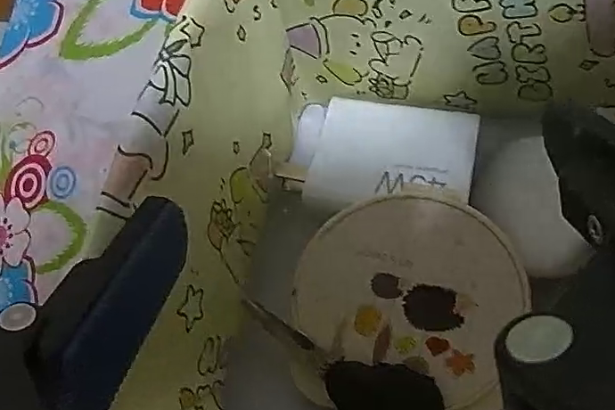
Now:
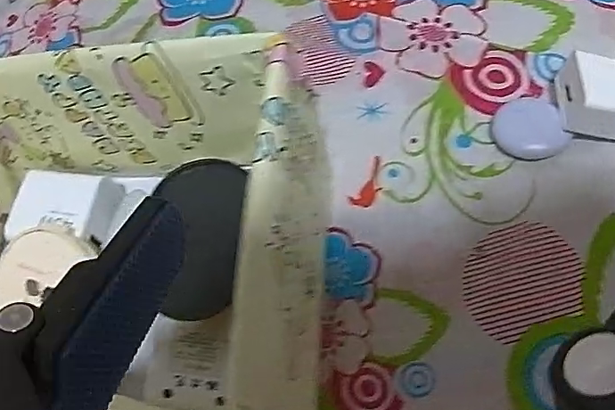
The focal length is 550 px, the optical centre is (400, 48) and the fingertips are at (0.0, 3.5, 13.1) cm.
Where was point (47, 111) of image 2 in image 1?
[424, 15]
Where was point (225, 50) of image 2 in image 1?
out of view
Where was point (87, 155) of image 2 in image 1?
[445, 83]
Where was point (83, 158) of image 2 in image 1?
[433, 86]
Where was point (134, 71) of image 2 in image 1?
out of view
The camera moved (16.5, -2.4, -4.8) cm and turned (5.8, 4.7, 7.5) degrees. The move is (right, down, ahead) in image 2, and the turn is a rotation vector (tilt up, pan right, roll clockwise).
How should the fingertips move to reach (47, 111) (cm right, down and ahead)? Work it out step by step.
In image 1: (424, 15)
Lens distortion: too large to triangulate
Estimated depth ≈ 22.7 cm
Right of the camera ≈ -17.2 cm
Down from the camera ≈ 3.1 cm
From the fingertips = (right, down, depth) − fingertips = (-17.2, 3.1, 22.7) − (0.0, 3.5, 13.1) = (-17.2, -0.4, 9.6) cm
Between the fingers? no
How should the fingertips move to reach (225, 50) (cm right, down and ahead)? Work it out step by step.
In image 1: out of view, so can't triangulate
Estimated depth ≈ 21.4 cm
Right of the camera ≈ -7.1 cm
Down from the camera ≈ 0.1 cm
From the fingertips = (right, down, depth) − fingertips = (-7.1, 0.1, 21.4) − (0.0, 3.5, 13.1) = (-7.1, -3.4, 8.3) cm
Between the fingers? no
